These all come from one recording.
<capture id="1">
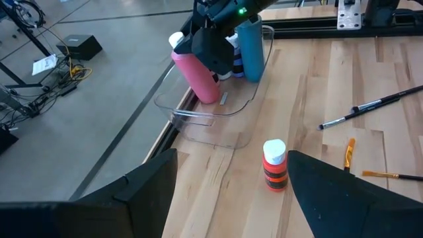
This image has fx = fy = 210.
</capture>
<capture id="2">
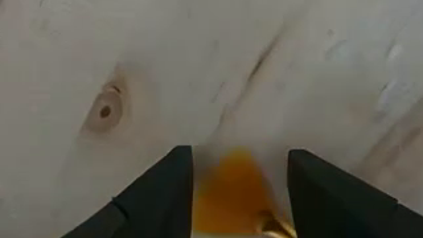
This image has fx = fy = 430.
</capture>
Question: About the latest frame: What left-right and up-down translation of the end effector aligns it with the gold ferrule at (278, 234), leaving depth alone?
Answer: Move 1.0 centimetres to the right and 1.9 centimetres down to align with the gold ferrule at (278, 234).

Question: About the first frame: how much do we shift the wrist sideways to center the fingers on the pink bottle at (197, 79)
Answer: It comes to 4.4 centimetres to the left.

